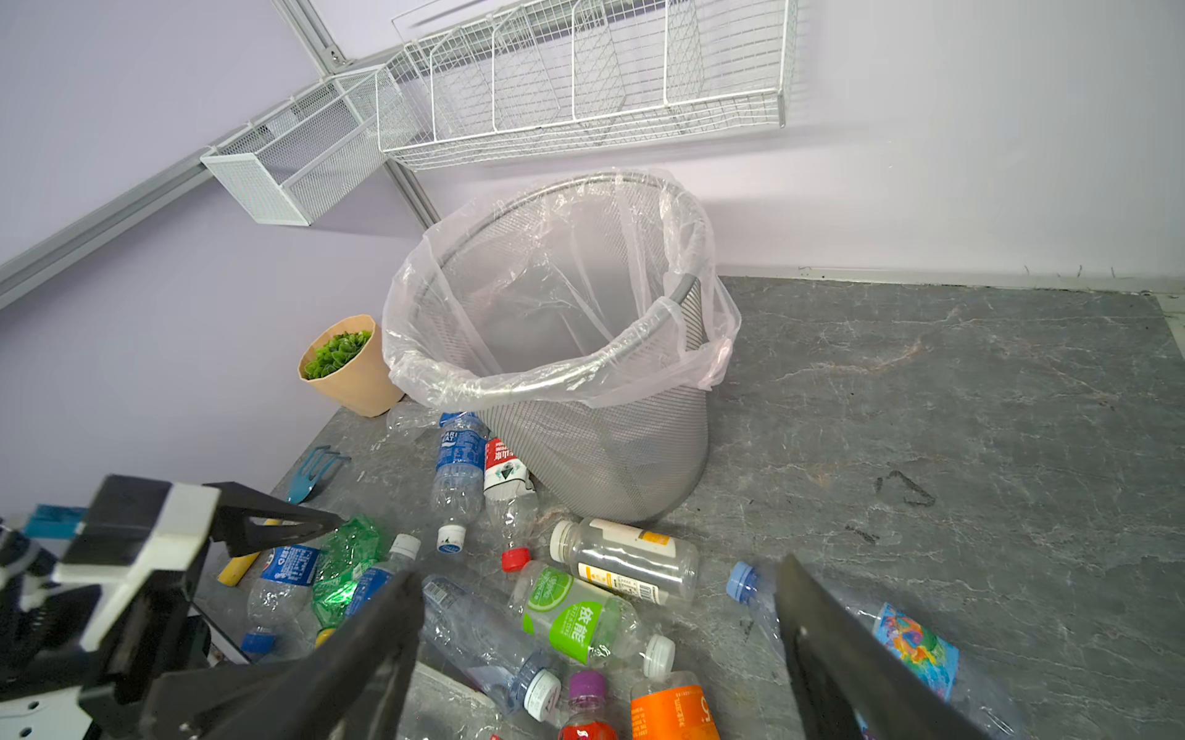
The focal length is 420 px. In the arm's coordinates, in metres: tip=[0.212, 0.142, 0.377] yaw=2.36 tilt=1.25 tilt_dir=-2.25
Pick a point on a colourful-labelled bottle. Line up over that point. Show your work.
Colourful-labelled bottle: at (565, 610)
Where the gripper would land: (723, 728)
Offset right in the picture ≈ -0.123 m
Offset up in the picture ≈ 0.079 m
Picture right, in the arm's axes = (cos(yaw), sin(yaw)) = (cos(2.36), sin(2.36)) = (-0.710, 0.704)
Picture up, in the arm's axes = (-sin(yaw), cos(yaw)) = (-0.704, -0.710)
Move = offset right × picture right + offset up × picture up = -0.123 × (-0.710, 0.704) + 0.079 × (-0.704, -0.710) = (0.032, -0.143) m
Goal = tip + move = (0.212, 0.142) + (0.032, -0.143) = (0.244, -0.001) m
Length of the move = √(0.032² + (-0.143)²) = 0.147 m
Lined up before moving (within 0.02 m)? 0.147 ≥ 0.02, so no
